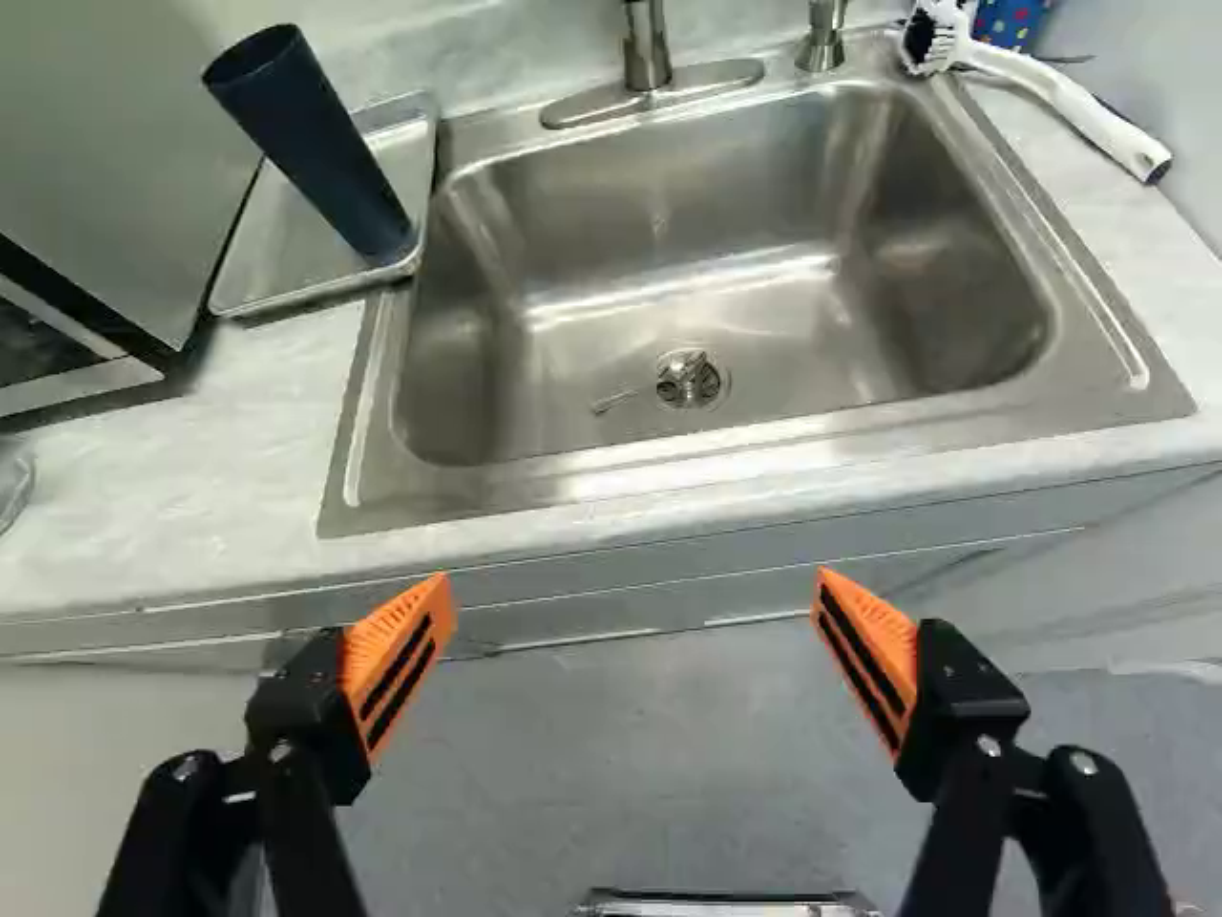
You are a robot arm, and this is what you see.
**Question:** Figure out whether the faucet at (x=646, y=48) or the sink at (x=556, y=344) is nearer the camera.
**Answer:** The faucet

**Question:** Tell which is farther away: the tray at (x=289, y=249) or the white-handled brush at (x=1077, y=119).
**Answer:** The tray

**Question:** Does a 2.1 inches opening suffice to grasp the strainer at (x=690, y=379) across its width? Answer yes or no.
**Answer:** No

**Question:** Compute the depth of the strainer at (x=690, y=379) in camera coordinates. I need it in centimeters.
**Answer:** 61.9 centimeters

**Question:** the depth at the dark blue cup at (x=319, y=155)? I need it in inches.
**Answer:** 15.5 inches

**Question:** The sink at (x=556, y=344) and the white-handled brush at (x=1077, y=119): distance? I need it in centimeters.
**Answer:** 59.2 centimeters

